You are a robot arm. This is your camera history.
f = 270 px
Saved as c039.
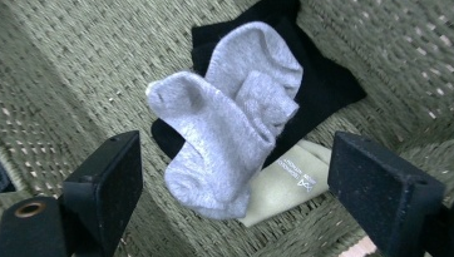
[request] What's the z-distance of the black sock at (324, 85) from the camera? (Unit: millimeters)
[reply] 213
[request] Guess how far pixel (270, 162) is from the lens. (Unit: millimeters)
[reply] 208
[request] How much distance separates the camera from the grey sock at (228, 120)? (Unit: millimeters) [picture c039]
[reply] 178
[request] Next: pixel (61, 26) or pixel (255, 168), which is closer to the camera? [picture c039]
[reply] pixel (255, 168)
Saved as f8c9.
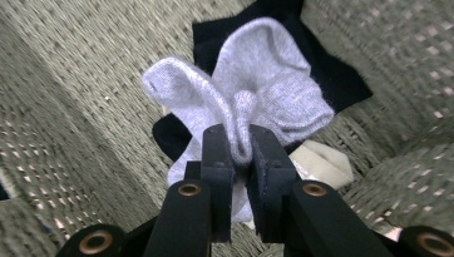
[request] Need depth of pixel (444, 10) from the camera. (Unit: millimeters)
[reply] 143
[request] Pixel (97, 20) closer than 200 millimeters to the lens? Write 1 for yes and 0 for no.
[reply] 0
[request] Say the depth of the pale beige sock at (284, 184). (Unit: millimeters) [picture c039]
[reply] 209
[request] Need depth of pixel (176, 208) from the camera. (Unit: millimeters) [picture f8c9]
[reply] 64
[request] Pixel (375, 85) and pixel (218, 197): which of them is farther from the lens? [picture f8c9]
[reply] pixel (375, 85)
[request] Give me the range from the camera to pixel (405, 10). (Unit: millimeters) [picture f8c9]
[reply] 161
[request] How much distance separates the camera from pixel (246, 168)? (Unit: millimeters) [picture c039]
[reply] 191
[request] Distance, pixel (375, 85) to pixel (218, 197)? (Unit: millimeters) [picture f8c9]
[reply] 191
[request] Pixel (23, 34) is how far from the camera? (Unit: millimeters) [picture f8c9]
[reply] 242
